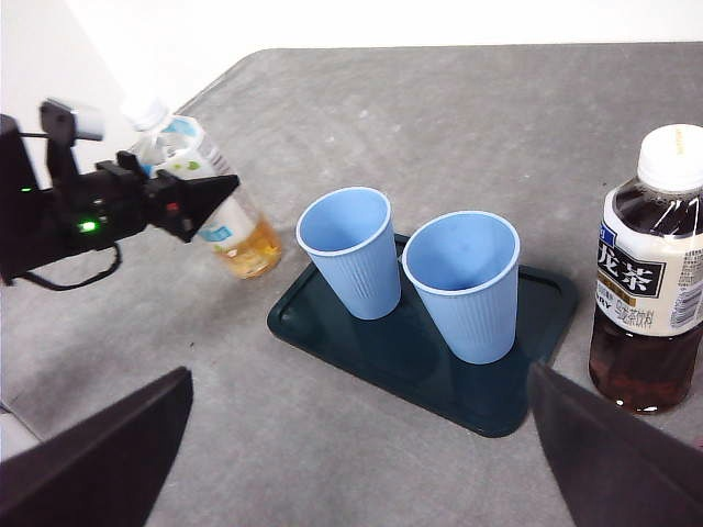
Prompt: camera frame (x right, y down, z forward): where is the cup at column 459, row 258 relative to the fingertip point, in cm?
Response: 8.0, -3.3, 28.2

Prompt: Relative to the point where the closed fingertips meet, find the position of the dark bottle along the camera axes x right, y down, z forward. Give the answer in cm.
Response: 16.1, 0.8, 15.6

